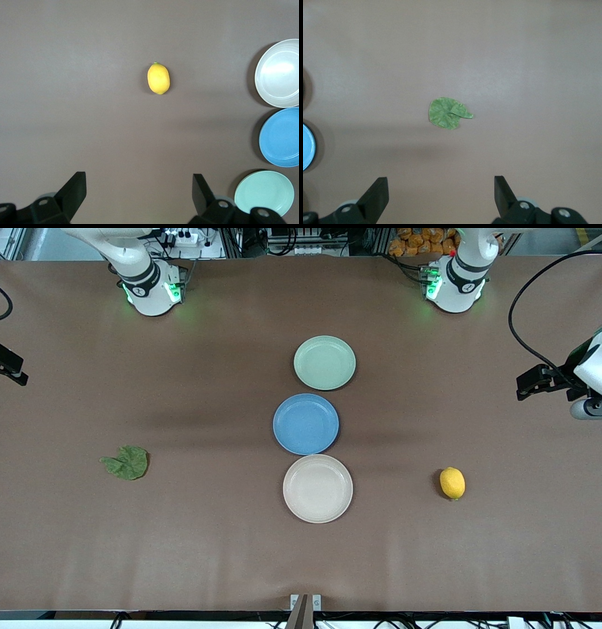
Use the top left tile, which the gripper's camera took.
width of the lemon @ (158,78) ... 6.4cm
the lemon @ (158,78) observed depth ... 49.6cm
